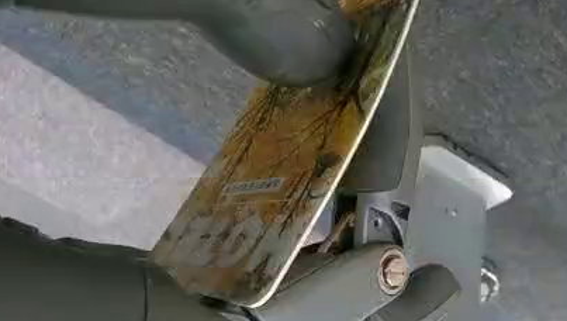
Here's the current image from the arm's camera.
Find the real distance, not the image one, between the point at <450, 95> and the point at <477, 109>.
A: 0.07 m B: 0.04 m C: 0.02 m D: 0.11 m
A
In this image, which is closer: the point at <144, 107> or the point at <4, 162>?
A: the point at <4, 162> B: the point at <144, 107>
B
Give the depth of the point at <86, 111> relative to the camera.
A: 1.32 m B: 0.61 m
A
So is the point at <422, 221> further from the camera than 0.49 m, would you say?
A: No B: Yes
B
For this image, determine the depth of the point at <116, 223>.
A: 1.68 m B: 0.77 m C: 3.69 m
A
